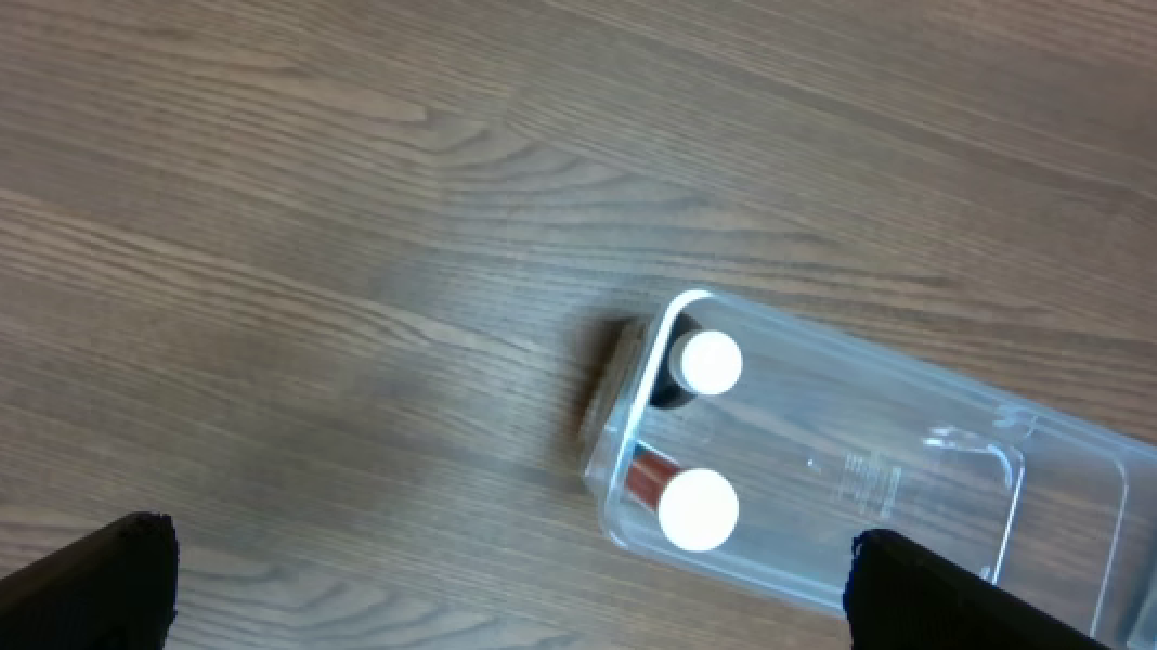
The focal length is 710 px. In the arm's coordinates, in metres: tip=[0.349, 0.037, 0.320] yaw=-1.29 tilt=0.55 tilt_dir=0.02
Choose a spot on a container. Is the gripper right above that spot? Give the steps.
Container: at (856, 440)
Spot straight below the gripper: (422, 400)
Error right in the picture ≈ 0.280 m
Error up in the picture ≈ -0.026 m
Picture right, in the arm's axes = (cos(yaw), sin(yaw)) = (cos(-1.29), sin(-1.29)) = (0.277, -0.961)
Picture up, in the arm's axes = (-sin(yaw), cos(yaw)) = (0.961, 0.277)
Move = error right · picture right + error up · picture up = 0.280 · (0.277, -0.961) + (-0.026) · (0.961, 0.277) = (0.053, -0.276) m
New position = tip + move = (0.349, 0.037) + (0.053, -0.276) = (0.402, -0.239) m
Length of the move = √(0.053² + (-0.276)²) = 0.281 m
Lined up (within 0.02 m)? 0.281 ≥ 0.02, so no
